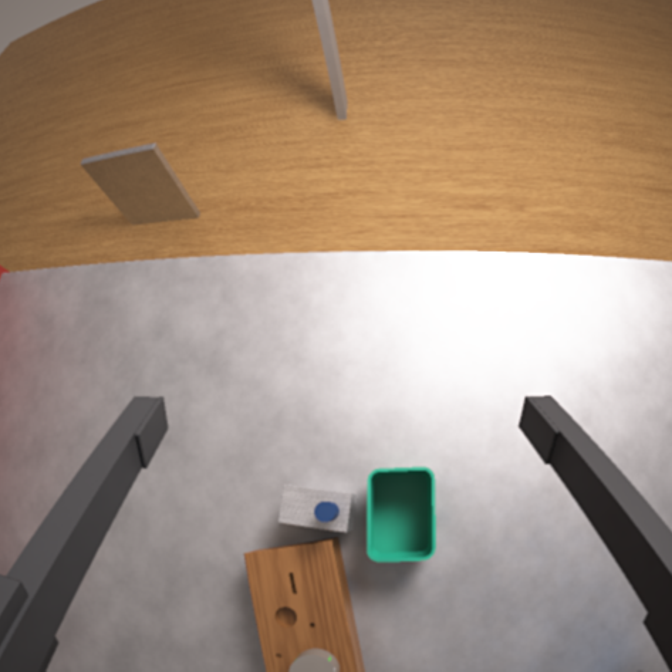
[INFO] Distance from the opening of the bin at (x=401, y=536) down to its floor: 53 millimeters
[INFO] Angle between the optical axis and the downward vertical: 23°
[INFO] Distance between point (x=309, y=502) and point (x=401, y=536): 107 millimeters
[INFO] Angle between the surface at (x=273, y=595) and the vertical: 90°
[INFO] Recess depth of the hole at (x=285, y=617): 11 millimeters
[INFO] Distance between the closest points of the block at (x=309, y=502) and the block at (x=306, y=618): 10 millimeters
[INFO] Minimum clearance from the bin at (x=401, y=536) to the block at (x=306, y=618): 30 millimeters
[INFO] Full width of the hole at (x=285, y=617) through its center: 21 millimeters
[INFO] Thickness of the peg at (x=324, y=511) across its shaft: 18 millimeters
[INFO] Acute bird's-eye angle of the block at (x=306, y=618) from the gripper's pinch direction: 79°
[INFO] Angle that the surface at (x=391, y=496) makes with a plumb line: 90°
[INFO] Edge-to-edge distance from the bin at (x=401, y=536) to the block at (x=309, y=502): 14 millimeters
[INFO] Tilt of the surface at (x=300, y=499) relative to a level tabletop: 0°
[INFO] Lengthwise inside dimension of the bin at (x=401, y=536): 80 millimeters
